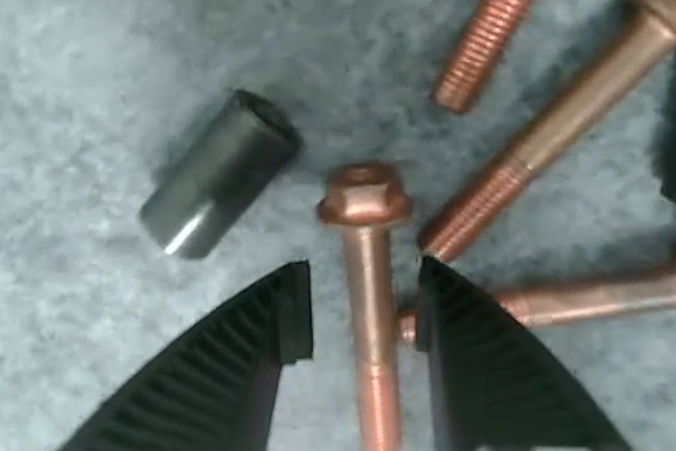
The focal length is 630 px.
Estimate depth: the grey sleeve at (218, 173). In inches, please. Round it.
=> 5 inches
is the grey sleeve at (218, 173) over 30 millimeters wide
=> No
